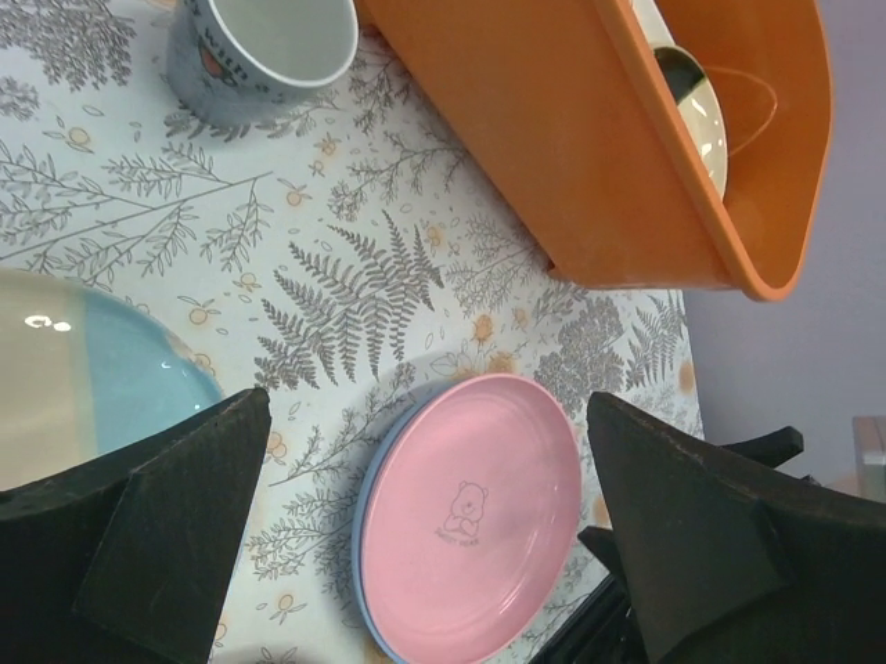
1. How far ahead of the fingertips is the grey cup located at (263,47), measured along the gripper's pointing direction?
175 mm.
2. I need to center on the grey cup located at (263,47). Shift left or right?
Left.
